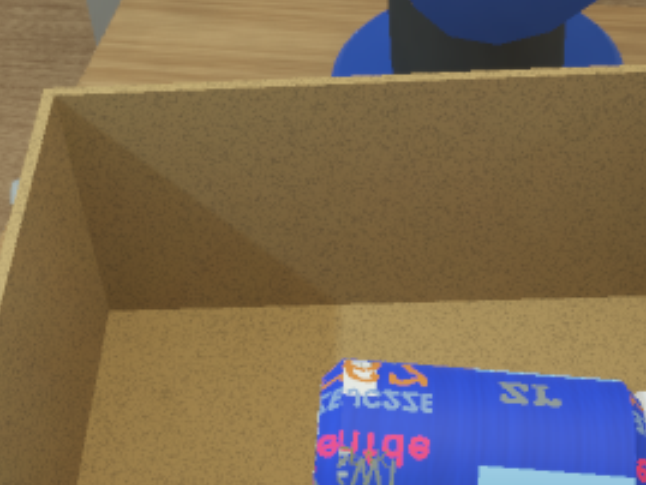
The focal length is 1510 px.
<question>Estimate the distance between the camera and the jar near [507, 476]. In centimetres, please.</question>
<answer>41.5 centimeters.</answer>
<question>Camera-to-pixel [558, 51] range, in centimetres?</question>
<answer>68.9 centimeters.</answer>
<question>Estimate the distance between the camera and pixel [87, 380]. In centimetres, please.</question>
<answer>61.4 centimeters.</answer>
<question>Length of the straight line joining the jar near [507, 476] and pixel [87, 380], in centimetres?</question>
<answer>24.8 centimeters.</answer>
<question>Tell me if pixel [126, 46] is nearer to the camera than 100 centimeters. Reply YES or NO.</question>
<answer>YES.</answer>
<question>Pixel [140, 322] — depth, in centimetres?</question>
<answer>65.2 centimeters.</answer>
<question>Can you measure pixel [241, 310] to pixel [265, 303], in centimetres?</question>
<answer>1.1 centimeters.</answer>
